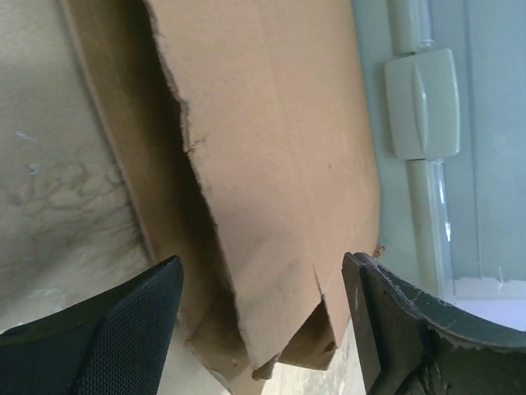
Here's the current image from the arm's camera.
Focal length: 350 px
Is the cardboard near (255, 61) within 30 mm of the gripper's line of approach?
no
If I'm looking through this camera, how far away is the cardboard near (255, 61)? Measure in mm. Just the number.
157
